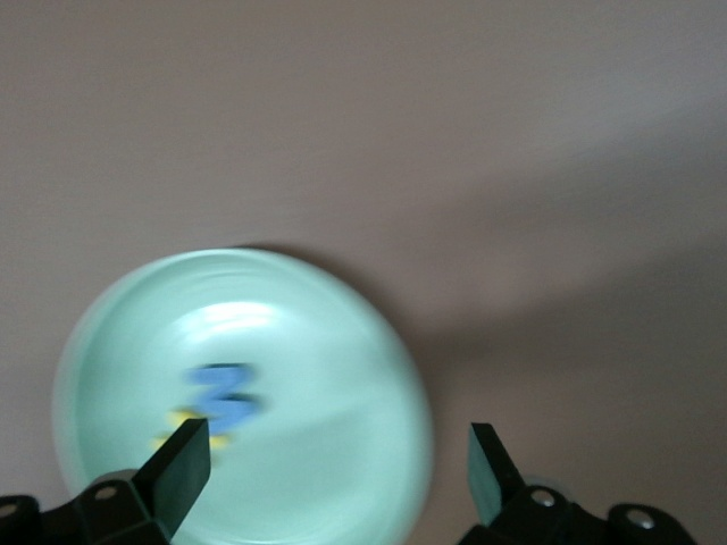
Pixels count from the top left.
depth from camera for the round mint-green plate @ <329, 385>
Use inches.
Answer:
9.5 inches
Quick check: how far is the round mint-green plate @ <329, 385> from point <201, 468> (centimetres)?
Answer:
10.3 centimetres
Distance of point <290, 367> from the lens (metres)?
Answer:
0.244 metres
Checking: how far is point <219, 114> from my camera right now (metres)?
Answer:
0.242 metres
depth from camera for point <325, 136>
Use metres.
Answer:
0.236 metres
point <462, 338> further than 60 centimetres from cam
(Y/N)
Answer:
N
